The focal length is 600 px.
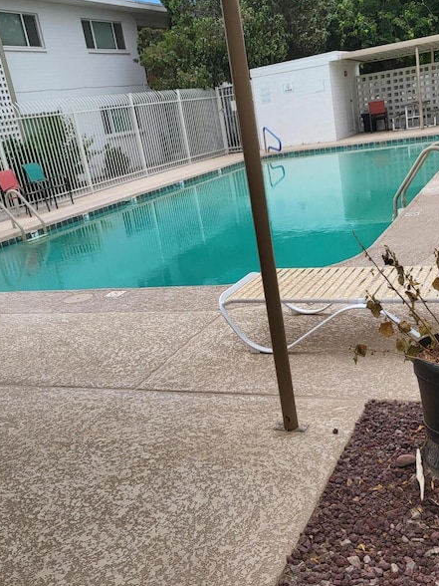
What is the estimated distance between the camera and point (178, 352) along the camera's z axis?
373 cm

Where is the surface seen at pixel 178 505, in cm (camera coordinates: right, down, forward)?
(-14, 75, 210)

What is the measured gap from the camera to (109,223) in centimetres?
1122

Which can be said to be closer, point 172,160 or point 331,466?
point 331,466

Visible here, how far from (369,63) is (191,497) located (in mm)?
22310

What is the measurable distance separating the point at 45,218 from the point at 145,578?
10124 mm

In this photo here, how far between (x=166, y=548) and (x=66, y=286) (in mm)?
6144

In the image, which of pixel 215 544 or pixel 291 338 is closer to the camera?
pixel 215 544

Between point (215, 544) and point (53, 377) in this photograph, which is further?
point (53, 377)

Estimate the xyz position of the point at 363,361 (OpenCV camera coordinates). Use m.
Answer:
(0.78, 0.37, 3.21)

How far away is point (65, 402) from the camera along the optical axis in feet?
10.5

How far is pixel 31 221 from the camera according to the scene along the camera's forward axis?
11178 millimetres

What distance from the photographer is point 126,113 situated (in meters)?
15.6

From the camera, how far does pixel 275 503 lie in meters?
2.01

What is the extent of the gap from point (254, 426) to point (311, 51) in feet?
71.2

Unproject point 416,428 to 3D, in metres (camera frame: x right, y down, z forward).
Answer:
(0.77, 0.53, 2.30)

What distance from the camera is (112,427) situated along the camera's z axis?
2.82 m

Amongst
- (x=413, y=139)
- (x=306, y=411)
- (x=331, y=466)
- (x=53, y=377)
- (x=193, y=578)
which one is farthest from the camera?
(x=413, y=139)

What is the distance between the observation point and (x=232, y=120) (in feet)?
66.6

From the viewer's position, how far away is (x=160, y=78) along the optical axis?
64.8ft

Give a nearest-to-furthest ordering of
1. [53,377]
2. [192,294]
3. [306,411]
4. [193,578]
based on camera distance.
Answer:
1. [193,578]
2. [306,411]
3. [53,377]
4. [192,294]

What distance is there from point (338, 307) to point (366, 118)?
1646 cm

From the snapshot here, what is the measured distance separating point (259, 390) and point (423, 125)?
699 inches
